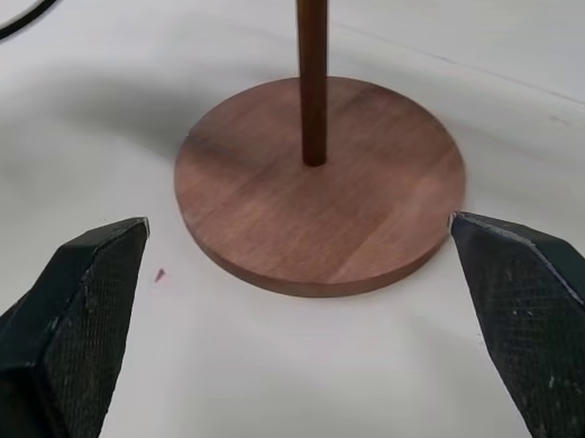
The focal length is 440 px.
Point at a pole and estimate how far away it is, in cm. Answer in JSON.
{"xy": [313, 128], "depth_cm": 20.4}
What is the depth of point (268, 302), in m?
0.18
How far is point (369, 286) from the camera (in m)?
0.18
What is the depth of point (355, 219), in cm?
19.6
